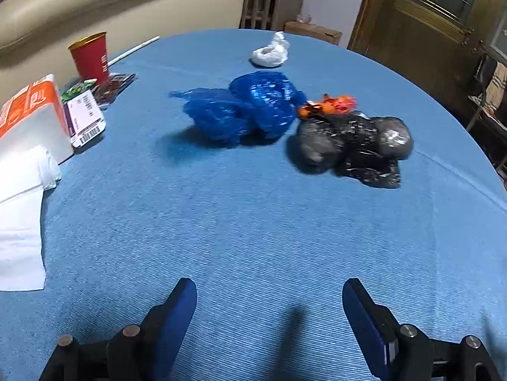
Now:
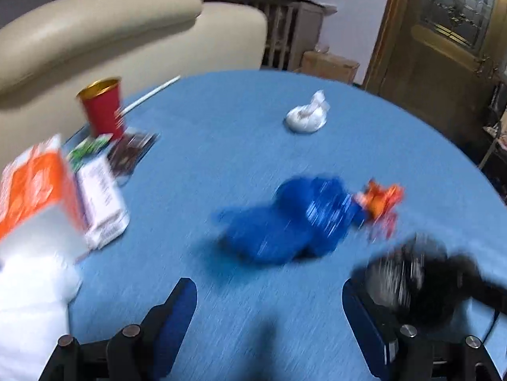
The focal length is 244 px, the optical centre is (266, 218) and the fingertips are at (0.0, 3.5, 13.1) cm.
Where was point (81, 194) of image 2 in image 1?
[68, 115]
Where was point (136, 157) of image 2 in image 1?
[117, 90]
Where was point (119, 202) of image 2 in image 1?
[100, 115]
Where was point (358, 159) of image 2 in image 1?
[318, 84]
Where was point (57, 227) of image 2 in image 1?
[47, 124]
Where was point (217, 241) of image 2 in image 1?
[182, 133]
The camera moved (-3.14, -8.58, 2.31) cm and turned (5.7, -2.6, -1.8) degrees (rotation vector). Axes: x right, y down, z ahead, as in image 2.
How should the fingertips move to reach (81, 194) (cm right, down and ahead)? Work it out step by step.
Match in image 1: (68, 115)
Lens distortion: too large to triangulate
Depth ≈ 20.7 cm
Right of the camera ≈ -20.0 cm
Down from the camera ≈ -2.5 cm
From the fingertips = (right, down, depth) - fingertips = (-20.0, -2.5, 20.7) - (0.0, 3.5, 13.1) = (-20.0, -6.0, 7.6) cm
If I closed now, would that point be between the fingertips? no
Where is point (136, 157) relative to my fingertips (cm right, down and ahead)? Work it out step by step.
Match in image 1: (117, 90)
Lens distortion: too large to triangulate
Depth ≈ 26.5 cm
Right of the camera ≈ -16.1 cm
Down from the camera ≈ -7.5 cm
From the fingertips = (right, down, depth) - fingertips = (-16.1, -7.5, 26.5) - (0.0, 3.5, 13.1) = (-16.1, -11.0, 13.4) cm
If I closed now, would that point be between the fingertips? no
